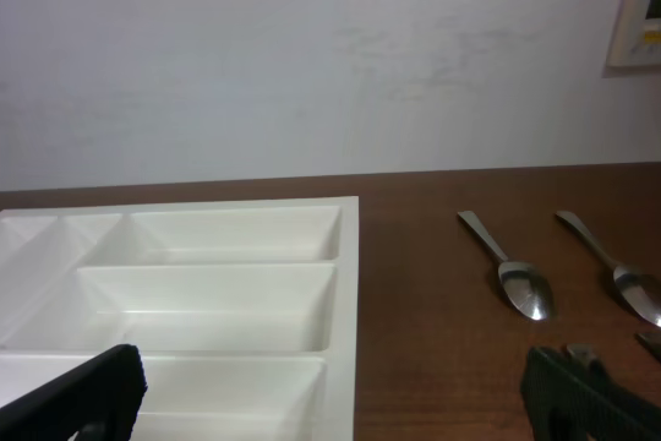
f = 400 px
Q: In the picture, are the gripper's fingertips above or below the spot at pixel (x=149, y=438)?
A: Above.
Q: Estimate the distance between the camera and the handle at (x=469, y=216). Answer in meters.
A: Roughly 0.478 m.
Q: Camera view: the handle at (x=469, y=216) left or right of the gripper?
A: Right.
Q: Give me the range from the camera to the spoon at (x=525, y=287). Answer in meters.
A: Roughly 0.357 m.
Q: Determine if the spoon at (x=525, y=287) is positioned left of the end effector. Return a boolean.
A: False
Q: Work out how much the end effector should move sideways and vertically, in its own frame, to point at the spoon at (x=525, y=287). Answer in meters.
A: Right: 0.177 m; down: 0.133 m.
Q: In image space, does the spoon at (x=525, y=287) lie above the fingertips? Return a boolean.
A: True.
